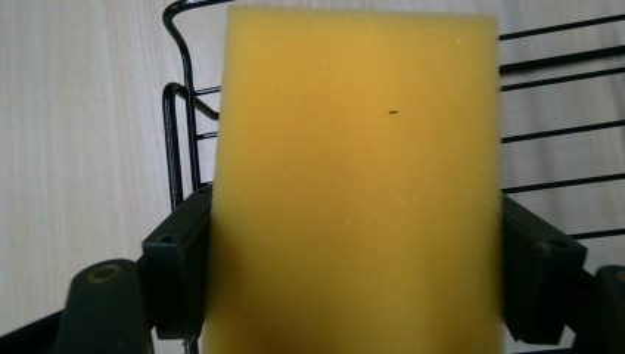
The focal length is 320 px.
For this photo, is the surface at (457, 338) or the surface at (552, 90) closer to the camera?
Answer: surface at (457, 338)
Check: the surface at (422, 304) nearer than 10 cm to camera?
Answer: Yes
How far does the camera sit from the sponge at (354, 183) in cm? Leave out the unit.
Answer: 6.5
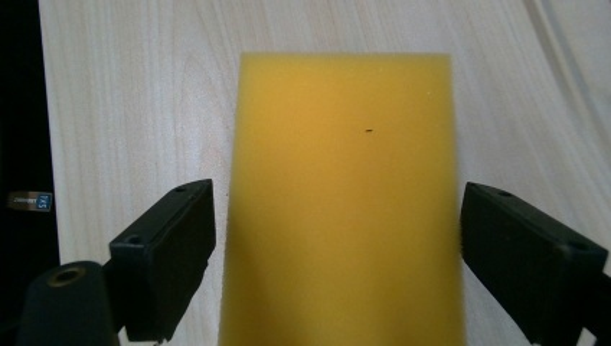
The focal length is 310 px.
For this photo, is the sponge at (346, 201) or the surface at (502, 87) closer to the camera?
Answer: sponge at (346, 201)
Check: the surface at (258, 69) nearer than 20 cm to camera?
Answer: Yes
How far does the camera sit from the surface at (577, 183) in cm? Leave out the unit.
Answer: 12.3
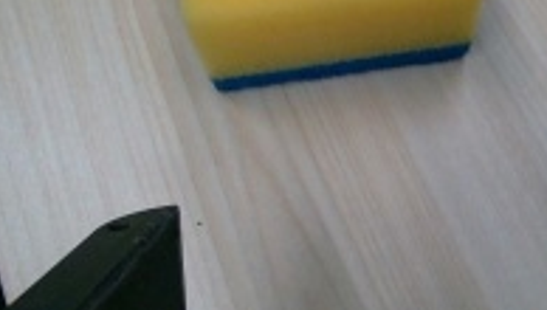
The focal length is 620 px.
For this photo, is the surface at (241, 294) or the surface at (128, 238) closer to the camera?
Answer: surface at (128, 238)
Check: the surface at (407, 29) nearer than 6 cm to camera?
Answer: No
How far does the camera sit from the surface at (252, 71) in cm? Leave out the unit.
Answer: 15.9
